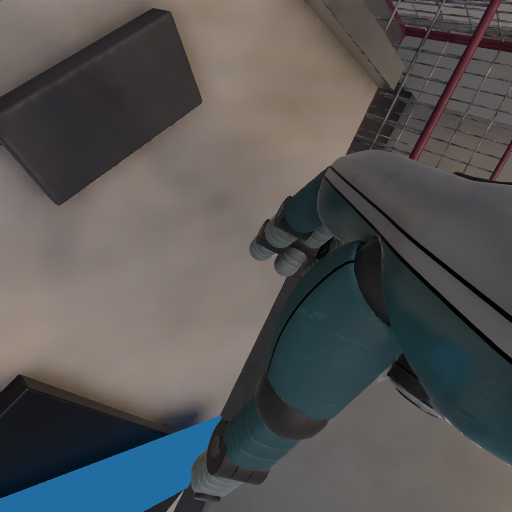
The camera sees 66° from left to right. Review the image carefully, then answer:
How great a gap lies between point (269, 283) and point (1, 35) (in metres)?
0.361

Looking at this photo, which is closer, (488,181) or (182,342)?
(488,181)

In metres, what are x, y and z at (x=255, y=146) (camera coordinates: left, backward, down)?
(0.000, -0.362, -0.100)

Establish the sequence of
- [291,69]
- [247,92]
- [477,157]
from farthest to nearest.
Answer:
[477,157]
[291,69]
[247,92]

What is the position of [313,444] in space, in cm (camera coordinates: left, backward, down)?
(-37.4, -256.8, 122.5)

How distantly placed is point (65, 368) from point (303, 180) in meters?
0.299

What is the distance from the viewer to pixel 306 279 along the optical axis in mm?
98

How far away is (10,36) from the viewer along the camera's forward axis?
0.200 m

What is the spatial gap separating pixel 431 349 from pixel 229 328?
421mm

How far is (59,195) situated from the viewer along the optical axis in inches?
9.24

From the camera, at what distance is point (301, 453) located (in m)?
2.615

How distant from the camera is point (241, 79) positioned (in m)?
0.315

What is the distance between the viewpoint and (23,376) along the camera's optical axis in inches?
11.67

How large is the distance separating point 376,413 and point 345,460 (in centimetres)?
37.6

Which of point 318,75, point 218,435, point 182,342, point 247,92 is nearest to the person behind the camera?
point 218,435

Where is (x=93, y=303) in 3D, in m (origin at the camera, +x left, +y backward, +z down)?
(0.130, -0.315, 0.038)

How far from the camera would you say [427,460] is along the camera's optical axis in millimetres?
2158

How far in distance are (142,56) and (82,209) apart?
0.107m

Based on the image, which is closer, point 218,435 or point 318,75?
point 218,435

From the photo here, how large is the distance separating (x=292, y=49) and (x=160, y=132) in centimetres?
15.4

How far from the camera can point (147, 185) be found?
0.299m

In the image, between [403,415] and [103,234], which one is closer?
[103,234]

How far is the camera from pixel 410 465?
2208mm
